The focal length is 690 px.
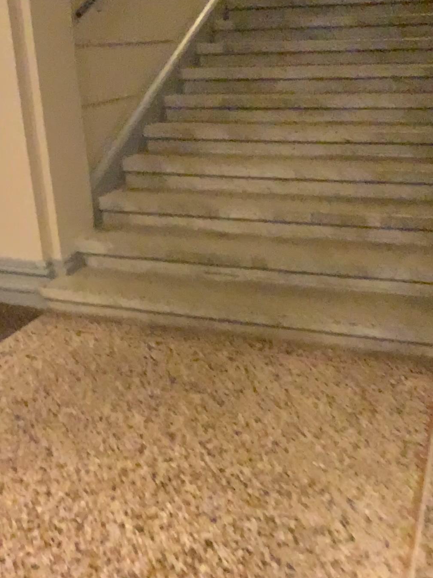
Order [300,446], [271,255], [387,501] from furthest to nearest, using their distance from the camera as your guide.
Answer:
[271,255] → [300,446] → [387,501]

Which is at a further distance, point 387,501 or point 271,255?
point 271,255

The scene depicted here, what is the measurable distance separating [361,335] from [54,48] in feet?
6.82

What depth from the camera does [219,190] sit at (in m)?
4.02

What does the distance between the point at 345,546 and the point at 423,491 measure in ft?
1.22

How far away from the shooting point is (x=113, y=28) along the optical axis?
159 inches

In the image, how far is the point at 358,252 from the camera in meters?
3.49

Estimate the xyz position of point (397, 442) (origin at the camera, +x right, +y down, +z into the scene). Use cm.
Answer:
(64, 54, 241)

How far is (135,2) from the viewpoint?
427 cm

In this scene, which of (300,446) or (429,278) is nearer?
(300,446)

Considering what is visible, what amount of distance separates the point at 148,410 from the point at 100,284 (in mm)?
1107

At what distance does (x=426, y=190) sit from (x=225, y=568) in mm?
2490

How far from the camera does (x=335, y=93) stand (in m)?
4.47

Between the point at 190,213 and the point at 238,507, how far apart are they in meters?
2.16

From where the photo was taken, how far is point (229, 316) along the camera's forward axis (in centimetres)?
327

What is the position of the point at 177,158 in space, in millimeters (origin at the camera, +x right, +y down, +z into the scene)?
(-241, -808, 4308)

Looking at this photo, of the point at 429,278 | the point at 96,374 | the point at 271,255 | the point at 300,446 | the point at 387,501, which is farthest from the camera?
the point at 271,255

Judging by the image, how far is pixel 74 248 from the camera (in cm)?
378

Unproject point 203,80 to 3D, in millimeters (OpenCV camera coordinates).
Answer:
(-92, -1460, 4908)

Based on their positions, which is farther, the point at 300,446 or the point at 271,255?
the point at 271,255

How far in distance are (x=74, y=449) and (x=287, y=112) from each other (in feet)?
9.07

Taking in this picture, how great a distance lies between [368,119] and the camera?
420 cm

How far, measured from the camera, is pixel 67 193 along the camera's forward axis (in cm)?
371
